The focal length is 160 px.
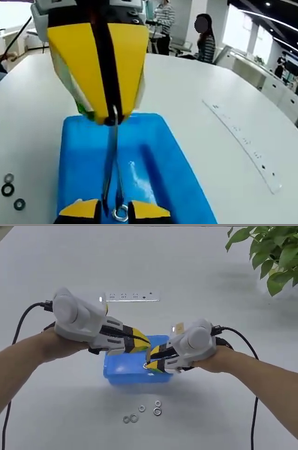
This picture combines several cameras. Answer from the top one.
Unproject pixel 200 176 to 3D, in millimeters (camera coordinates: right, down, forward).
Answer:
(76, 88, 205)

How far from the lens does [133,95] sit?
0.062 m

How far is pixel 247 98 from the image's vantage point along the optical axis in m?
0.562

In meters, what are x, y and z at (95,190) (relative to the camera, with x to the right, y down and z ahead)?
(-0.056, 0.087, 0.152)

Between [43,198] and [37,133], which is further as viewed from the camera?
[37,133]

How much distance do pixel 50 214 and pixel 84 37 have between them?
0.163 m

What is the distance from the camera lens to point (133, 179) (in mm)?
177

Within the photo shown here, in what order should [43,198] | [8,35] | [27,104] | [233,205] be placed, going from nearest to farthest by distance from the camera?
[43,198] < [233,205] < [27,104] < [8,35]

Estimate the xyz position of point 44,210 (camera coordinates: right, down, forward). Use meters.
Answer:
(-0.104, 0.101, 0.114)

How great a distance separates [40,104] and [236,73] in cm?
314.6

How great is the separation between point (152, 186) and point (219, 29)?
4.754 m

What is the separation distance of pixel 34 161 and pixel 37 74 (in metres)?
0.337

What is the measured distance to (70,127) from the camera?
0.164 m

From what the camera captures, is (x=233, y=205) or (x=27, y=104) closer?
(x=233, y=205)

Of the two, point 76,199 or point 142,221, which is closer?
point 142,221

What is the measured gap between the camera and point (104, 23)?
7.0 cm

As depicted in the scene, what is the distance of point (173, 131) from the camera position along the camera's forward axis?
277 mm

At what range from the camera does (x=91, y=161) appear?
0.182m

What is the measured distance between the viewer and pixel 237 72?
2.627 meters

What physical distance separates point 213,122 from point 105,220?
0.291m

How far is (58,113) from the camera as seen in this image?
9.82 inches

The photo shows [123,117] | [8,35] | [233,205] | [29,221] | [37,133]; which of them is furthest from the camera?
[8,35]

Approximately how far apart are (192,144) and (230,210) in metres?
0.127
